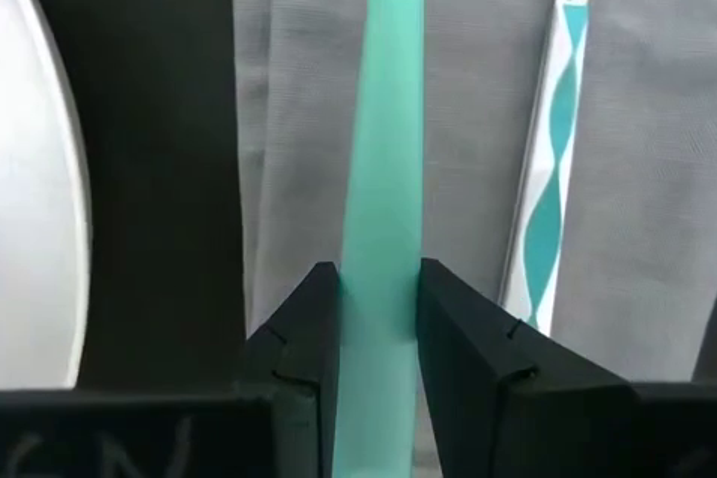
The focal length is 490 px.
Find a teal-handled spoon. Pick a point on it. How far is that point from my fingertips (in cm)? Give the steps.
Where the fingertips would meet: at (388, 293), depth ≈ 10.9 cm
Teal-handled spoon: at (381, 133), depth ≈ 9.7 cm
Ahead = object depth - fingertip depth = 9.7 - 10.9 = -1.2 cm
Right of the fingertips ≈ -0.3 cm
Down from the fingertips ≈ -3.4 cm
Distance = √(ahead² + right² + down²) = √((-1.2)² + (-0.3)² + (-3.4)²) = 3.6 cm
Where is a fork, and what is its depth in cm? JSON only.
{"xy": [550, 163], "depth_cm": 11.6}
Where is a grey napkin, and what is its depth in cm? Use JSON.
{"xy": [298, 117], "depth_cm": 11.7}
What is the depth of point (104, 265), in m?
0.131
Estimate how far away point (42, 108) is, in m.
0.113
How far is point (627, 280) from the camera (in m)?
0.125
